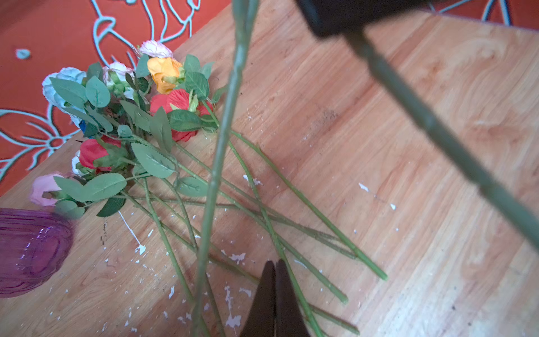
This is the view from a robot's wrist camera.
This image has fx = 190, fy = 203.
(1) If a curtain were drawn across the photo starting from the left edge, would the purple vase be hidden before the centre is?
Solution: yes
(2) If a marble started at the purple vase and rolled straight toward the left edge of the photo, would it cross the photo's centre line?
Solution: no
